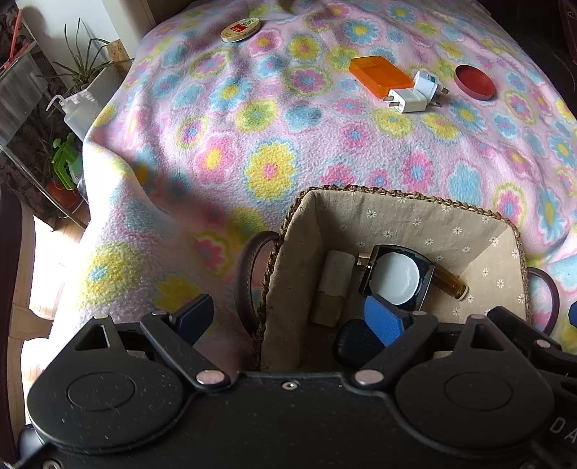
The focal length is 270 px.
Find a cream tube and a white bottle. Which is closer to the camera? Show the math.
Cream tube: pixel (333, 284), depth ≈ 26.9 cm
White bottle: pixel (77, 108), depth ≈ 42.0 cm
Comparison: 26.9 < 42.0
Answer: cream tube
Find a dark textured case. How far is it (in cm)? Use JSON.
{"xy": [355, 342], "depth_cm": 23.1}
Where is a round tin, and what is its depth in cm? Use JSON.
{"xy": [239, 29], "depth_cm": 35.8}
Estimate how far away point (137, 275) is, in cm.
14.4
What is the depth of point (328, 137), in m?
0.259
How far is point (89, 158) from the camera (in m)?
0.274
